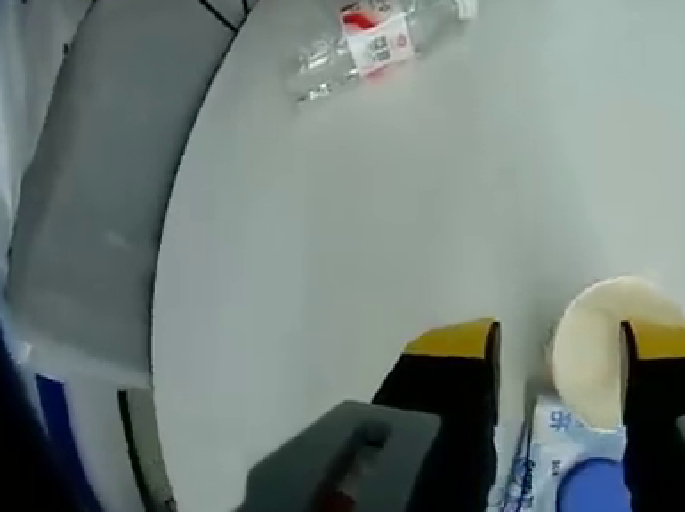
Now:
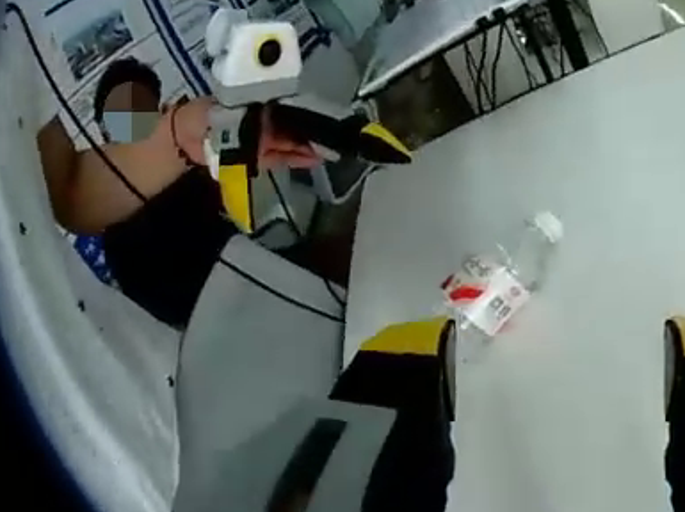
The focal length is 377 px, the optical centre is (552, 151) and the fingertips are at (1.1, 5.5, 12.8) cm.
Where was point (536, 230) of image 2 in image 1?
[451, 0]
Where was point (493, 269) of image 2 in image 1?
[394, 10]
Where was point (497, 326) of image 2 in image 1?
[370, 67]
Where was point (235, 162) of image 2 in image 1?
out of view
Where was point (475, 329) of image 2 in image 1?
[351, 62]
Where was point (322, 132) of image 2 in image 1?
out of view
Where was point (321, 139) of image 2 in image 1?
out of view
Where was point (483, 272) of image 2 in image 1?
[383, 9]
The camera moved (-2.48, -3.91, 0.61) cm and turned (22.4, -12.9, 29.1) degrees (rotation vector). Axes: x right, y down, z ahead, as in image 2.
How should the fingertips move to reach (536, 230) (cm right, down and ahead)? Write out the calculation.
Match in image 1: (451, 0)
Lens distortion: too large to triangulate
Depth by eye ≈ 31.9 cm
Right of the camera = (x - centre x) * depth / focal length = (536 - 552) * 31.9 / 377 = -1.4 cm
Down from the camera = (y - centre y) * depth / focal length = (230 - 151) * 31.9 / 377 = 6.7 cm
From the fingertips = (right, down, depth) - fingertips = (-1.4, 6.7, 31.9) - (1.1, 5.5, 12.8) = (-2.5, 1.2, 19.1) cm
Between the fingers? no
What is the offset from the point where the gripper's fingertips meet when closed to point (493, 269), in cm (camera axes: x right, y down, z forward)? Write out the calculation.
Match in image 1: (394, 10)
Lens distortion: too large to triangulate
Depth by eye ≈ 28.3 cm
Right of the camera ≈ -4.6 cm
Down from the camera ≈ 9.2 cm
From the fingertips = (right, down, depth) - fingertips = (-4.6, 9.2, 28.3) - (1.1, 5.5, 12.8) = (-5.7, 3.7, 15.5) cm
Between the fingers? no
